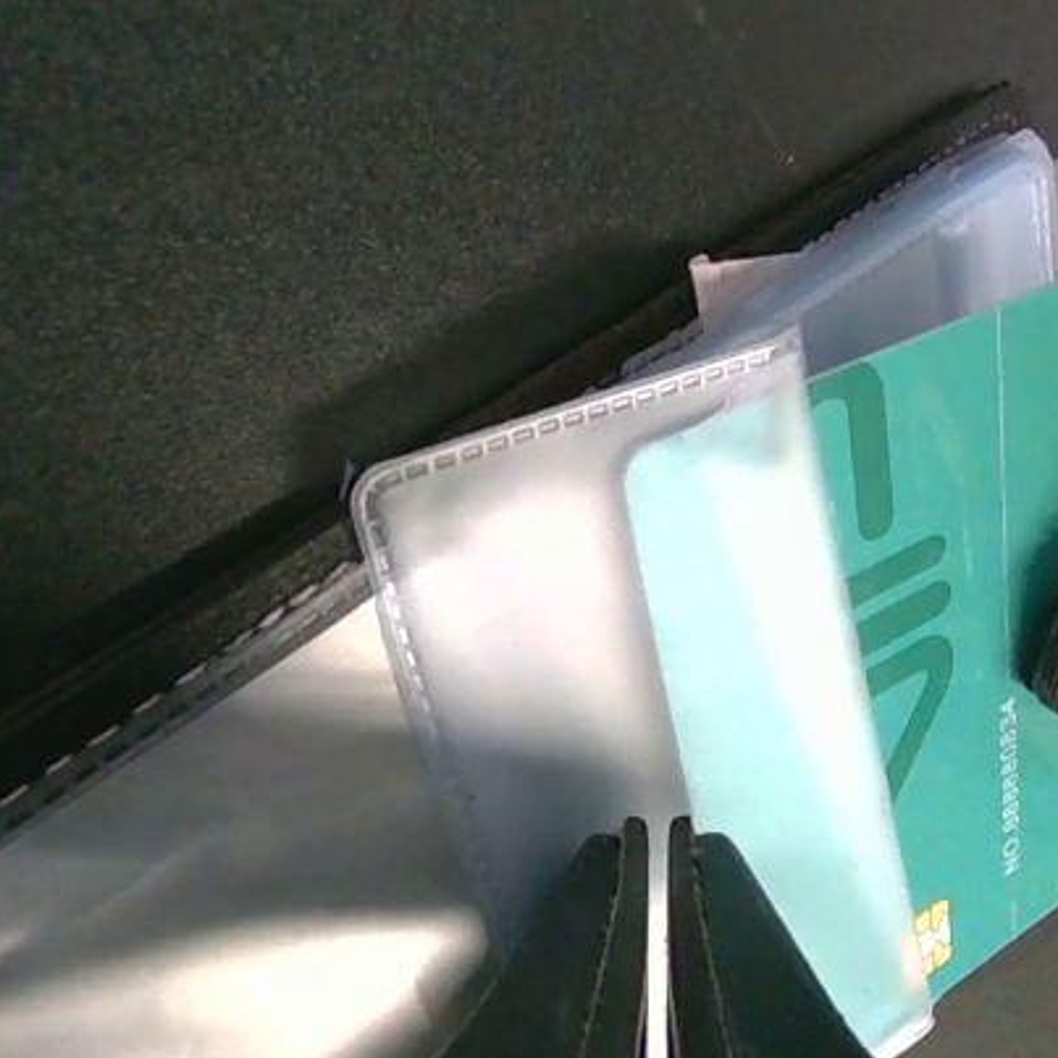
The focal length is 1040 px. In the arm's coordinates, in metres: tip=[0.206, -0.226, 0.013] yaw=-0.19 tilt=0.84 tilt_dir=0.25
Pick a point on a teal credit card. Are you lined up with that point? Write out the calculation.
Teal credit card: at (949, 431)
Going straight down, the gripper lands at: (658, 887)
Error right in the image ≈ 0.029 m
Error up in the image ≈ 0.042 m
Image right, in the arm's axes = (cos(yaw), sin(yaw)) = (cos(-0.19), sin(-0.19)) = (0.982, -0.189)
Image up, in the arm's axes = (-sin(yaw), cos(yaw)) = (0.189, 0.982)
Move = error right * image right + error up * image up = 0.029 * (0.982, -0.189) + 0.042 * (0.189, 0.982) = (0.036, 0.036) m
Goal = tip + move = (0.206, -0.226) + (0.036, 0.036) = (0.242, -0.190) m
Distance to move = sqrt(0.036^2 + 0.036^2) = 0.051 m
Lined up (within 0.02 m)? 0.051 >= 0.02, so no
